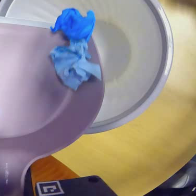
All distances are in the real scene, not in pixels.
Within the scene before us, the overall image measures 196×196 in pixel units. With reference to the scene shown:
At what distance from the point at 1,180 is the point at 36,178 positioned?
0.03 meters

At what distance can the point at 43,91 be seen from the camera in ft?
0.48

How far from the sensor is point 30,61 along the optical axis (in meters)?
0.14

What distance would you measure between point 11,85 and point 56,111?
0.05 meters

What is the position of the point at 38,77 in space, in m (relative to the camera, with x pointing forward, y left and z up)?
(0.145, 0.054, 0.022)

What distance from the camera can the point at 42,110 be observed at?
0.14 metres

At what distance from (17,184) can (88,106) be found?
93 mm

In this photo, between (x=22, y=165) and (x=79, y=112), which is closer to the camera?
(x=22, y=165)

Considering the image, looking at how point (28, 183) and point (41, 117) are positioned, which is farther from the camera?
point (41, 117)

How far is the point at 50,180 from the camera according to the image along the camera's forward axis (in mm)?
90

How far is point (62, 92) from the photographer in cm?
15.8

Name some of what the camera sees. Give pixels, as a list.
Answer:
- bin [139,52]

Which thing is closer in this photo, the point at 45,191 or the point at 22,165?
the point at 45,191

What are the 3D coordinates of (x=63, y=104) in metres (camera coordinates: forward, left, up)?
(0.156, 0.033, -0.006)

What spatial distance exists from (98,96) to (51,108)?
0.04m

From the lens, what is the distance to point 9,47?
12.9 centimetres

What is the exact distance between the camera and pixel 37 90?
0.471 ft

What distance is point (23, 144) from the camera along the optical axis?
4.67 inches
